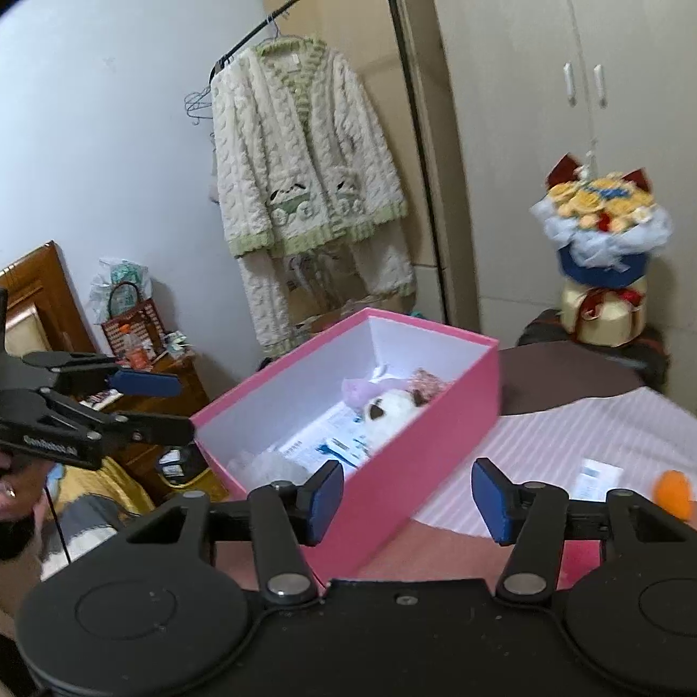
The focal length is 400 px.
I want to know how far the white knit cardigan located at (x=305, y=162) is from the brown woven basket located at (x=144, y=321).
The white knit cardigan located at (x=305, y=162) and the brown woven basket located at (x=144, y=321) are 762 millimetres apart.
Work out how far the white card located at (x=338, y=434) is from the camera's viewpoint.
The z-distance from the camera to the white card located at (x=338, y=434) is 461 millimetres.
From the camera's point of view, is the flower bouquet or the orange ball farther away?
When the orange ball and the flower bouquet are compared by camera distance, the farther is the flower bouquet.
